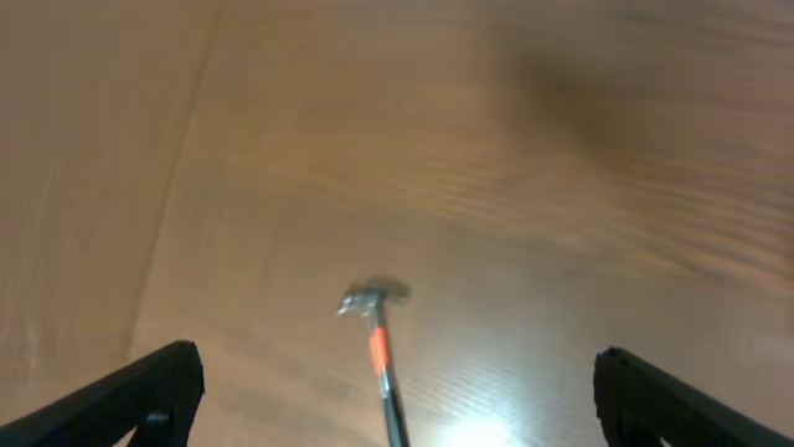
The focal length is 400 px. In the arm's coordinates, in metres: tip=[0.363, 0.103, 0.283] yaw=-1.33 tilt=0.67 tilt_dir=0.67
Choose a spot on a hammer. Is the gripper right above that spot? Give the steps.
Hammer: at (365, 298)
Where the gripper would land: (497, 304)
Offset right in the picture ≈ -0.130 m
Offset up in the picture ≈ 0.003 m
Picture right, in the arm's axes = (cos(yaw), sin(yaw)) = (cos(-1.33), sin(-1.33)) = (0.238, -0.971)
Picture up, in the arm's axes = (-sin(yaw), cos(yaw)) = (0.971, 0.238)
Move = offset right × picture right + offset up × picture up = -0.130 × (0.238, -0.971) + 0.003 × (0.971, 0.238) = (-0.028, 0.127) m
Goal = tip + move = (0.363, 0.103) + (-0.028, 0.127) = (0.335, 0.230) m
Distance to move = √((-0.028)² + 0.127²) = 0.130 m
Lined up (within 0.02 m)? 0.130 ≥ 0.02, so no
